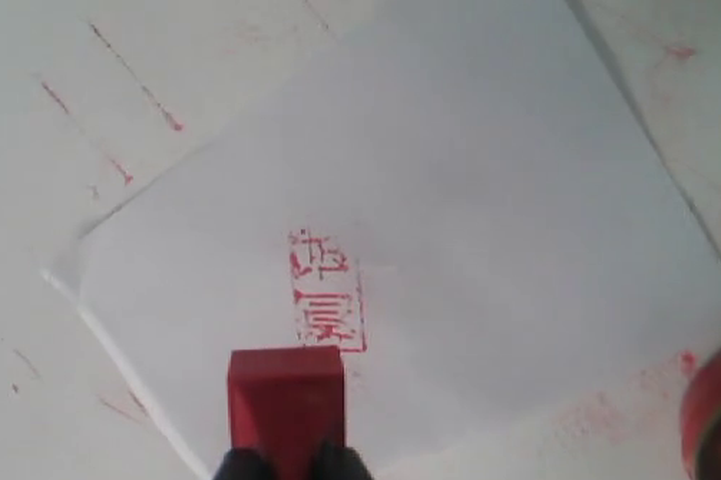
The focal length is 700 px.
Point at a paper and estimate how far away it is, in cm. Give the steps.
Position in the image: (449, 207)
Edge pixels: (154, 416), (638, 126)
Size in pixels = √((638 - 154)² + (416 - 126)²) = 564 px
Physical size ≈ 15.6 cm
Depth = focal length · physical size / size in pixels = 700 · 15.6 / 564 = 19.4 cm
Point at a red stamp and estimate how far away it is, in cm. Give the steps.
Position in the image: (326, 275)
Edge pixels: (292, 294), (359, 287)
Size in pixels = √((359 - 292)² + (294 - 287)²) = 67 px
Physical size ≈ 1.9 cm
Depth = focal length · physical size / size in pixels = 700 · 1.9 / 67 = 19.9 cm
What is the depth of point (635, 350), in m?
0.177
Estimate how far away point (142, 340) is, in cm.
21.6
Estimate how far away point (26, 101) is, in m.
0.202
